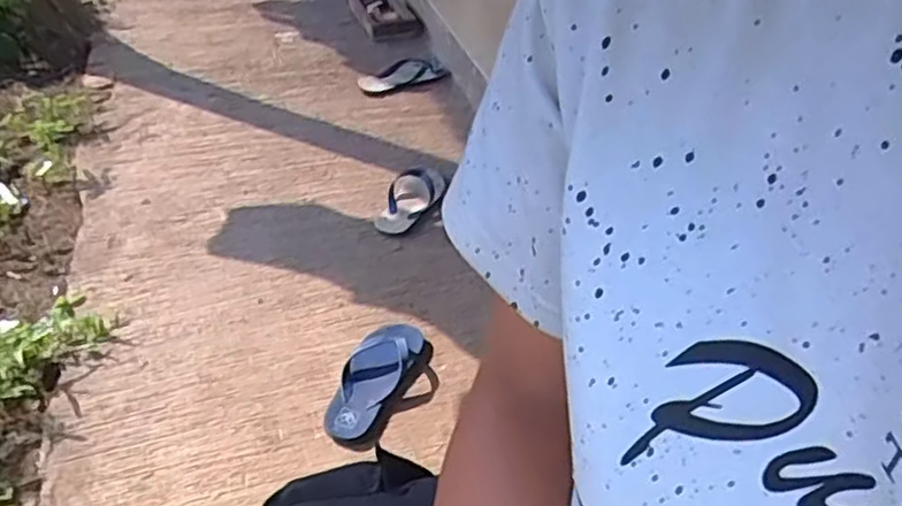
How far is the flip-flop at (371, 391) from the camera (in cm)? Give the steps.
Edge pixels: (416, 326), (329, 436)
Actual size ~ 24.3 cm
Size in the image = sqrt((416 - 329)**2 + (436 - 326)**2) = 140 px
Focal length ~ 730 px
Distance from the camera = focal length * actual size / size in the image = 730 * 24.3 / 140 = 126.7 cm
